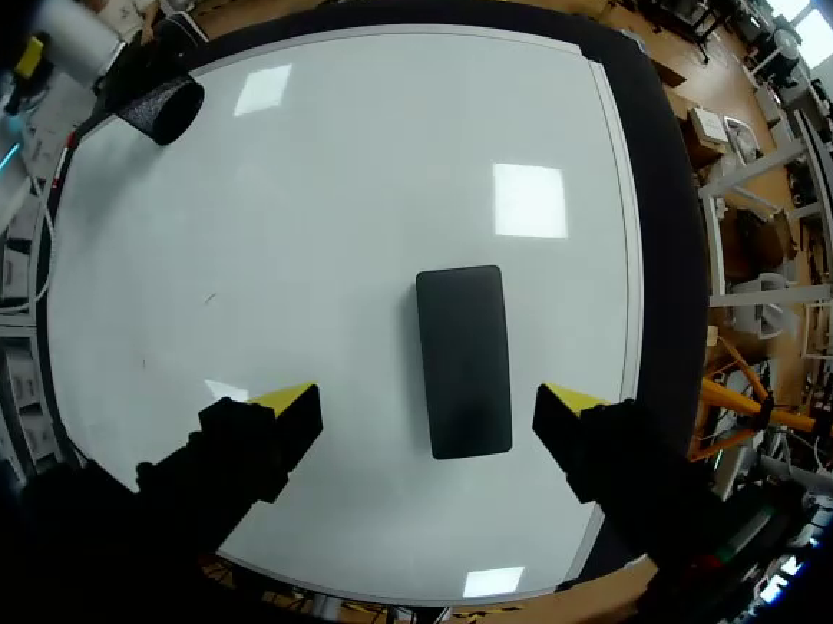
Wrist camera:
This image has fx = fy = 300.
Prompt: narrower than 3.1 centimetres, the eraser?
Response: no

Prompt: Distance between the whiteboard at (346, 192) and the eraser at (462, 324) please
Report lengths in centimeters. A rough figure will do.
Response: Just about 12 centimetres.

